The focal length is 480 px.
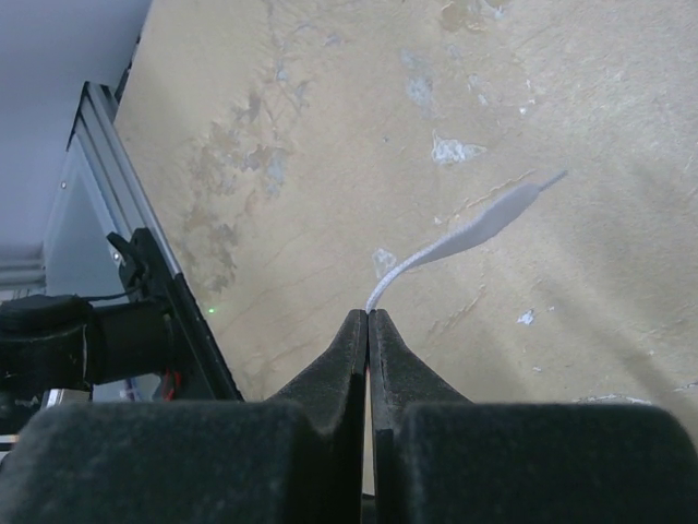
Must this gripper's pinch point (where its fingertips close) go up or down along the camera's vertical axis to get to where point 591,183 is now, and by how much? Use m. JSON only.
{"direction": "up", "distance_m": 0.049}

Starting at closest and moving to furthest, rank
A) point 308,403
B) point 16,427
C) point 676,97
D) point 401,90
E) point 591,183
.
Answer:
1. point 308,403
2. point 676,97
3. point 591,183
4. point 401,90
5. point 16,427

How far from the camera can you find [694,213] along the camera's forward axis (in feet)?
0.528

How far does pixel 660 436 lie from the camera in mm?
31

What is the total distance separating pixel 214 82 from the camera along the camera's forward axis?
365mm

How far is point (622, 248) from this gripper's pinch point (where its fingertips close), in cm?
10.6

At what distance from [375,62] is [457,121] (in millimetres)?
64

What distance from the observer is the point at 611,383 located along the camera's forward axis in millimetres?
183

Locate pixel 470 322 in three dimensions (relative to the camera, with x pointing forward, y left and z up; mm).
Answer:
(225, -59, -29)

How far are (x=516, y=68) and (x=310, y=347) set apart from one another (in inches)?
7.87

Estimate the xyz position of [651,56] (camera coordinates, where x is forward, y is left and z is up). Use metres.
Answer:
(0.167, -0.111, 0.075)

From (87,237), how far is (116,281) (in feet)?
0.275

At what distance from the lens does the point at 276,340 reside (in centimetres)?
33.2

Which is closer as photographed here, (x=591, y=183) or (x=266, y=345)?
(x=591, y=183)

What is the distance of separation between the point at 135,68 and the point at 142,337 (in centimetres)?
25.6

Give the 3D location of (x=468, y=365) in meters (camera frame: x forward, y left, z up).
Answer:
(0.228, -0.058, -0.050)

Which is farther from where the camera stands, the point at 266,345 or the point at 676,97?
the point at 266,345

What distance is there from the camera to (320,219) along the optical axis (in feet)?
0.964

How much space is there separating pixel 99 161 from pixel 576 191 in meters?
0.489

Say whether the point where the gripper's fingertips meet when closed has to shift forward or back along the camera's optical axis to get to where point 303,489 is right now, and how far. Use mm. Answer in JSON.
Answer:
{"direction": "back", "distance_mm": 110}

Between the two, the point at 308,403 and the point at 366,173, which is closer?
the point at 308,403

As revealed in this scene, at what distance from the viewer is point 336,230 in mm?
284

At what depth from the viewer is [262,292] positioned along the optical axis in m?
0.340

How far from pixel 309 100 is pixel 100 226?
0.340 m

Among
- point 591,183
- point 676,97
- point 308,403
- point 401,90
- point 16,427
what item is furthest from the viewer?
point 16,427

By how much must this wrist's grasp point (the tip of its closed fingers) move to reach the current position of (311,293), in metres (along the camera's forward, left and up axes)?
(0.154, 0.030, -0.002)

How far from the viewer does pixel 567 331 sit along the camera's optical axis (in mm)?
194
